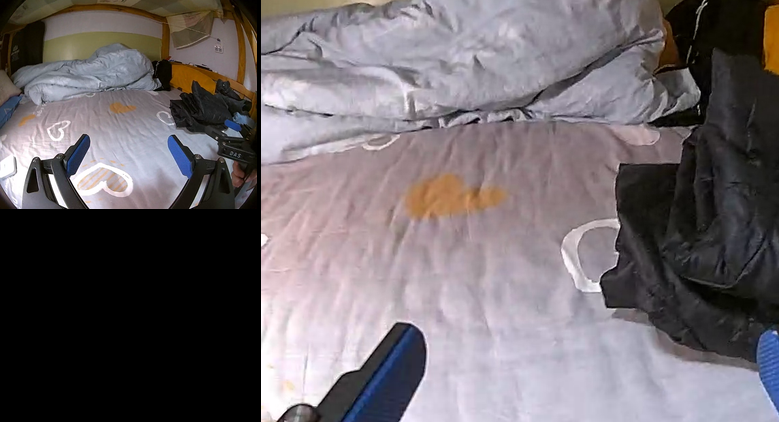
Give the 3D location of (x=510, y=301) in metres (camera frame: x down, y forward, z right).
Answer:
(0.074, 0.340, -0.009)

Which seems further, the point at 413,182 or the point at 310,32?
the point at 310,32

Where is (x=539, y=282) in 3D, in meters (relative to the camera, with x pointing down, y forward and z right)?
(0.061, 0.355, 0.016)

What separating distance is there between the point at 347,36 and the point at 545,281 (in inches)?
27.16

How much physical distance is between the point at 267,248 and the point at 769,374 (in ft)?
1.792

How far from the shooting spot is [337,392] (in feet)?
0.267

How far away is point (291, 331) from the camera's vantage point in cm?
33.1

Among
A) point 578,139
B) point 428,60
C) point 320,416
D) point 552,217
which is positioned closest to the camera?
point 320,416

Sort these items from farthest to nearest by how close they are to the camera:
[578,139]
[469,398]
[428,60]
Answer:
1. [428,60]
2. [578,139]
3. [469,398]

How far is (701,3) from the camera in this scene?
83.3cm

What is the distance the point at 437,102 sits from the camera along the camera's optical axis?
2.227ft

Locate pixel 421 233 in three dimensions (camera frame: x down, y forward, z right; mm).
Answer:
(25, 452, -109)

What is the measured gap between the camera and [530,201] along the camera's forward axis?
19.04 inches

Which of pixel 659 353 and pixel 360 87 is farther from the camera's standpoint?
pixel 360 87

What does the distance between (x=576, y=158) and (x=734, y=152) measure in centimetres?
36.6

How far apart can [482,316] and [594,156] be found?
1.080 ft

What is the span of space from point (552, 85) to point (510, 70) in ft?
0.246

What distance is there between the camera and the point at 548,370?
0.270m

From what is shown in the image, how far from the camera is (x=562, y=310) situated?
1.052ft

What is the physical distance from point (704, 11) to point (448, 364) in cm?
90.1

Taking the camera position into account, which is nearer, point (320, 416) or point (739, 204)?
point (320, 416)

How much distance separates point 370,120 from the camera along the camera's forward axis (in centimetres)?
69.8

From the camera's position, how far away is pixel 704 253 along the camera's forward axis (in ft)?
0.680
